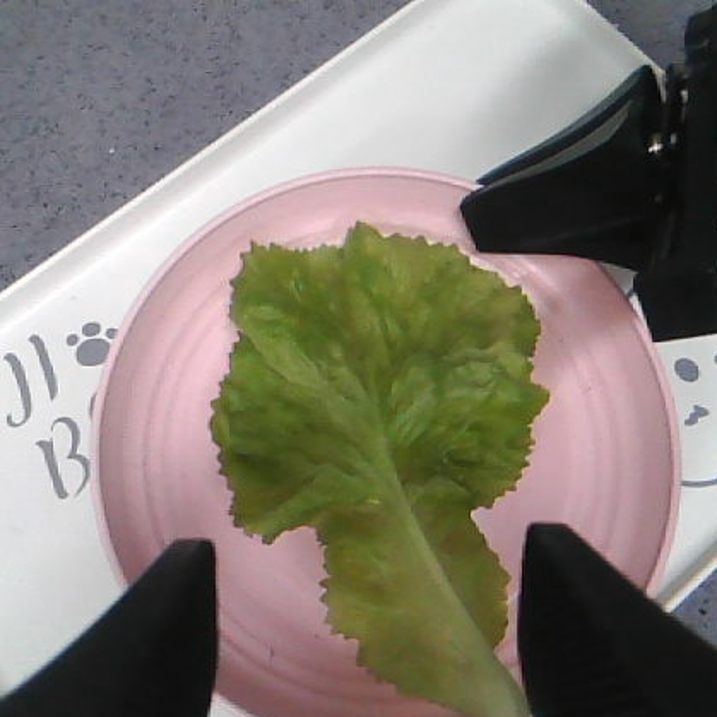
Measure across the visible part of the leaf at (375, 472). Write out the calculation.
Real span ~ 12.9 cm
Edges: (363, 665), (390, 236)
Span in the image = sqrt((390 - 363)**2 + (665 - 236)**2) = 430 px
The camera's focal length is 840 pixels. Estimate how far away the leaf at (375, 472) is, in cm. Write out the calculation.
Distance = focal length * real span / span in the image = 840 * 12.9 / 430 = 25.2 cm
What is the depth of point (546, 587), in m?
0.105
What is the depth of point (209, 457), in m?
0.319
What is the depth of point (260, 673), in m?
0.290
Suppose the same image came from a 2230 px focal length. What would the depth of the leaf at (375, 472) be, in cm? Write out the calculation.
Distance = focal length * real span / span in the image = 2230 * 12.9 / 430 = 66.9 cm
